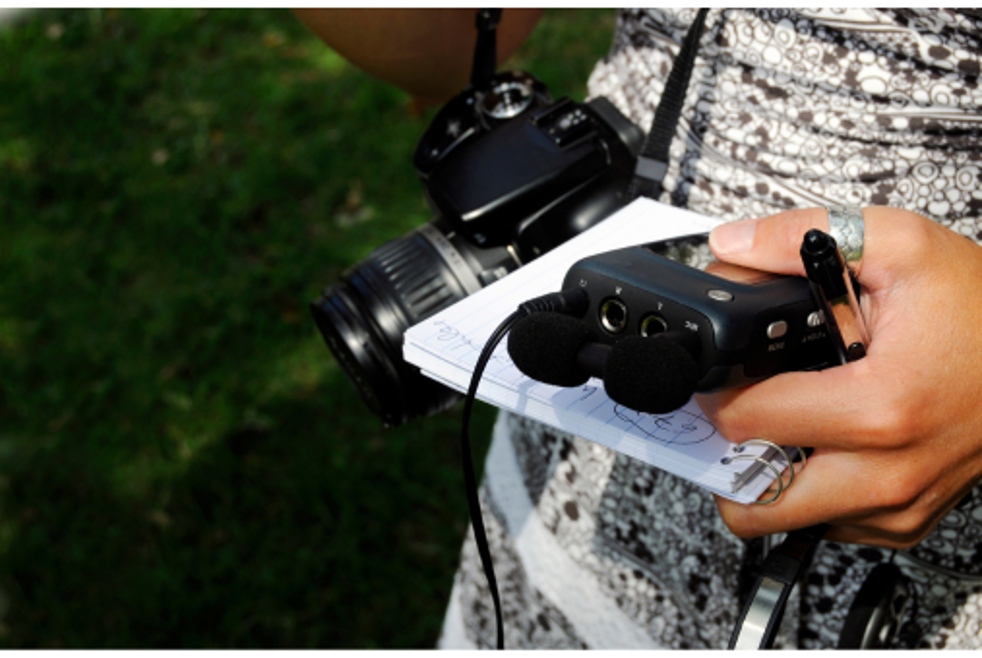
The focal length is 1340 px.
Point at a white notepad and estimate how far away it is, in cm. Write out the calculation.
Location: (589, 401)
Edge pixels: (469, 297), (771, 482)
Size in the image = √((771 - 469)² + (482 - 297)²) = 354 px
Real size ≈ 11.2 cm
Distance from the camera = focal length · real size / size in the image = 1340 · 11.2 / 354 = 42.4 cm
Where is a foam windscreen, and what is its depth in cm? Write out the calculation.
Location: (649, 374)
Edge pixels: (605, 368), (698, 380)
Size in the image = √((698 - 605)² + (380 - 368)²) = 94 px
Real size ≈ 2.6 cm
Distance from the camera = focal length · real size / size in the image = 1340 · 2.6 / 94 = 37.1 cm
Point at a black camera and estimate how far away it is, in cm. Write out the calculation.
Location: (475, 223)
Edge pixels: (347, 374), (595, 99)
Size in the image = √((595 - 347)² + (374 - 99)²) = 370 px
Real size ≈ 14.6 cm
Distance from the camera = focal length · real size / size in the image = 1340 · 14.6 / 370 = 52.9 cm
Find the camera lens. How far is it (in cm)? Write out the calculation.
Location: (396, 310)
Edge pixels: (359, 393), (448, 231)
Size in the image = √((448 - 359)² + (393 - 231)²) = 185 px
Real size ≈ 7.4 cm
Distance from the camera = focal length · real size / size in the image = 1340 · 7.4 / 185 = 53.6 cm
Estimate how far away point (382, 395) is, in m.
0.531
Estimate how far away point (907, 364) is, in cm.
39.4
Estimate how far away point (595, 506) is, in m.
0.515
